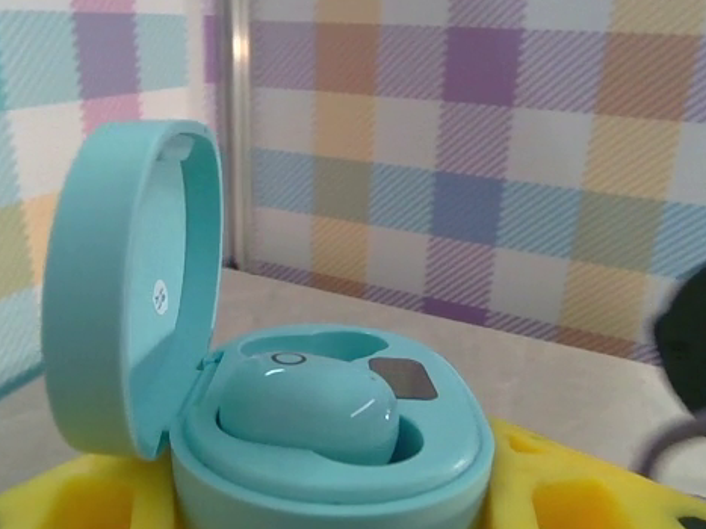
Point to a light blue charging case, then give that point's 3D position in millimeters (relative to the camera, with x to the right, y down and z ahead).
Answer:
(330, 481), at (-2, 20, 57)

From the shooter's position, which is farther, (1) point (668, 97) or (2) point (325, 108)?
(2) point (325, 108)

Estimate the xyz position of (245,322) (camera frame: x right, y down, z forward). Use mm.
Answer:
(-127, 68, 702)

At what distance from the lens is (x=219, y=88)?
810 millimetres

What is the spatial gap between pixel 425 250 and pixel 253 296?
238mm

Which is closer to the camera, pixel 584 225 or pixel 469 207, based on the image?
pixel 584 225

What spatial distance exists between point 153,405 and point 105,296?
27mm

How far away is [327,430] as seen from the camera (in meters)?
0.064

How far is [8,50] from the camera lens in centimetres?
51.7

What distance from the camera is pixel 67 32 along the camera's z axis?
56.9 centimetres

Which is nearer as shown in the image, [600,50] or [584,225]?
[600,50]

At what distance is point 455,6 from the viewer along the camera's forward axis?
0.687 meters

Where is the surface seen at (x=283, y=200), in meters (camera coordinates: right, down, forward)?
(-0.103, -0.095, 0.870)

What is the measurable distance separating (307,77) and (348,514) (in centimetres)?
78.7

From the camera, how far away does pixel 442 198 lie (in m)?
0.773

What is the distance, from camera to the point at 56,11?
1.815 ft

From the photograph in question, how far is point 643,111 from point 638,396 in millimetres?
303

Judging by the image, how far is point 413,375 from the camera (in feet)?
0.277
